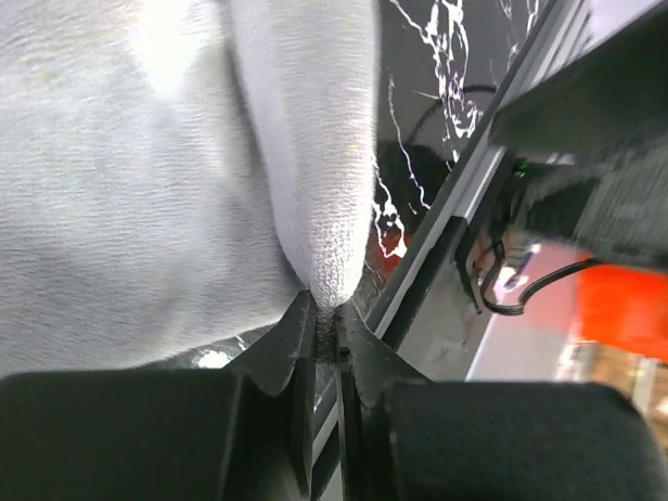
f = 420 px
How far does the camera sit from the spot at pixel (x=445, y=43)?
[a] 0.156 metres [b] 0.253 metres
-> [b]
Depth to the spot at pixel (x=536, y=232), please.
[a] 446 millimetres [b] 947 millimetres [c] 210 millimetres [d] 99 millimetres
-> [d]
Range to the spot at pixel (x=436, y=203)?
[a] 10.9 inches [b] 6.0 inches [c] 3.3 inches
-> [a]
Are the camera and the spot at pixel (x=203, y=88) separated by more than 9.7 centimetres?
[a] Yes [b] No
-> [a]
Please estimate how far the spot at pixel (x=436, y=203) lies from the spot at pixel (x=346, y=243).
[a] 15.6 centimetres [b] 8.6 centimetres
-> [a]
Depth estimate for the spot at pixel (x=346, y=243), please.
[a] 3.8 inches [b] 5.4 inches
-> [b]
